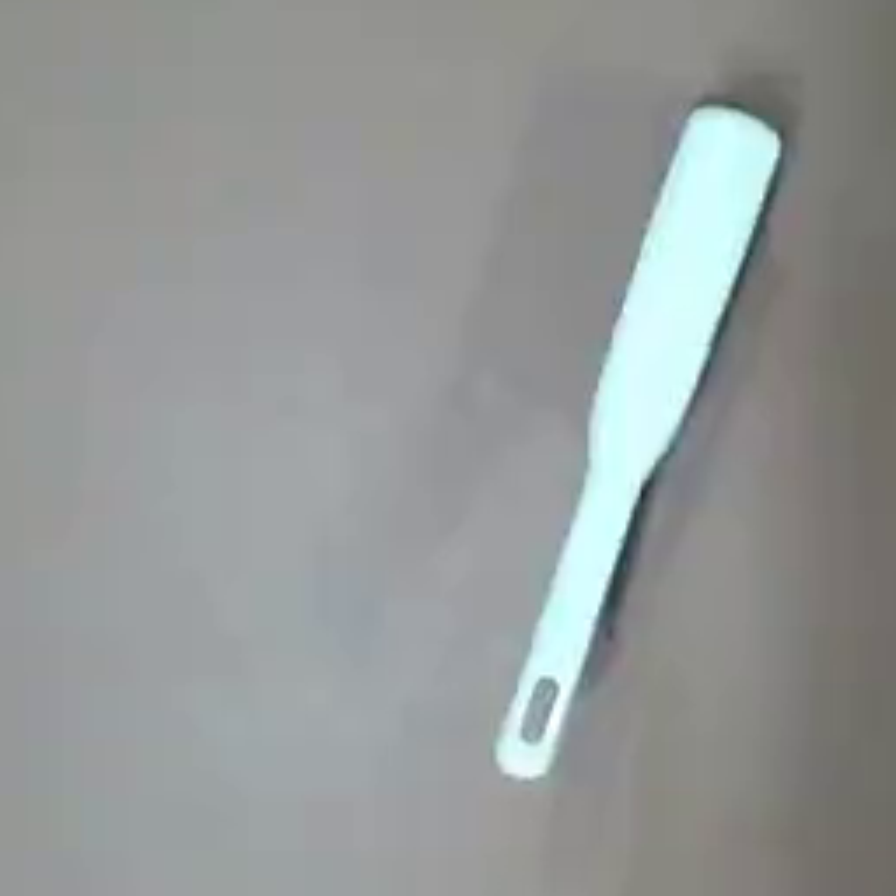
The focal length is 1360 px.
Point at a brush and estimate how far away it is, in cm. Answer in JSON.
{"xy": [624, 428], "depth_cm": 54.9}
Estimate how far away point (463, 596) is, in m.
0.618
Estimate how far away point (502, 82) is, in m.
0.568
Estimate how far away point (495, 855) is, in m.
0.646
